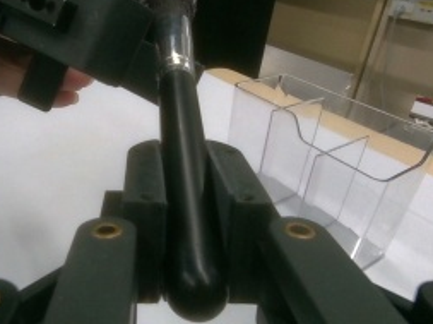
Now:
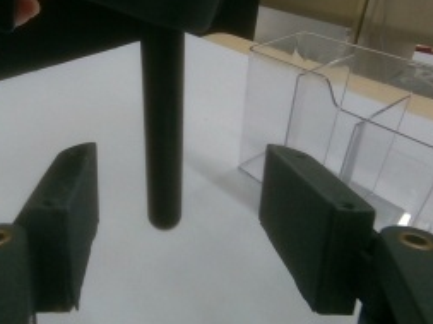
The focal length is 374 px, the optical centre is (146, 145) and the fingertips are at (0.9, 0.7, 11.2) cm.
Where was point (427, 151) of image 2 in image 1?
[369, 181]
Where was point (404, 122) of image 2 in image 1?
[364, 157]
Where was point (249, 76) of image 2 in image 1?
[233, 108]
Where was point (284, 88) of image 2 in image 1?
[261, 121]
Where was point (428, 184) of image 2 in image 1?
[372, 210]
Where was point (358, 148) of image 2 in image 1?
[319, 176]
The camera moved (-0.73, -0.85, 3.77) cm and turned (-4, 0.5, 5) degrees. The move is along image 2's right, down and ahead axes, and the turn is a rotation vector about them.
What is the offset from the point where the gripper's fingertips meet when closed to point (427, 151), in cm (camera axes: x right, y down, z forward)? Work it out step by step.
Match in image 1: (369, 181)
Lens distortion: small
Corrected for the turn = (369, 181) rotated by (4, -0.5, -5) degrees = (365, 135)
Disparity in x = 365 - 427 = -62 px
Pixels from centre = 365 - 146 = 219 px
Depth = (focal length × move right - pixels from centre × move ahead) / disparity = (374 × (-0.73) - 219 × 3.77) / (-62) = (-273.02 - 825.63) / (-62) = -1098.65 / (-62) = 17.7 cm
Right of the camera = (x - centre x) × depth / focal length = (427 - 146) × 17.7 / 374 = 13.3 cm
Down from the camera = (y - centre y) × depth / focal length = (151 - 145) × 17.7 / 374 = 0.3 cm
From the fingertips = (right, down, depth) - fingertips = (13.3, 0.3, 17.7) - (0.9, 0.7, 11.2) = (12.4, -0.4, 6.5) cm
Between the fingers? no
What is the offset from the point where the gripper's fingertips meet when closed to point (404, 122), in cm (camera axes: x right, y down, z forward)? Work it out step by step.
Match in image 1: (364, 157)
Lens distortion: small
Corrected for the turn = (364, 157) rotated by (4, -0.5, -5) degrees = (359, 112)
Disparity in x = 359 - 404 = -45 px
Pixels from centre = 359 - 146 = 213 px
Depth = (focal length × move right - pixels from centre × move ahead) / disparity = (374 × (-0.73) - 213 × 3.77) / (-45) = (-273.02 - 803.01) / (-45) = -1076.03 / (-45) = 23.9 cm
Right of the camera ≈ 16.7 cm
Down from the camera ≈ -1.5 cm
From the fingertips = (right, down, depth) - fingertips = (16.7, -1.5, 23.9) - (0.9, 0.7, 11.2) = (15.8, -2.2, 12.7) cm
Between the fingers? no
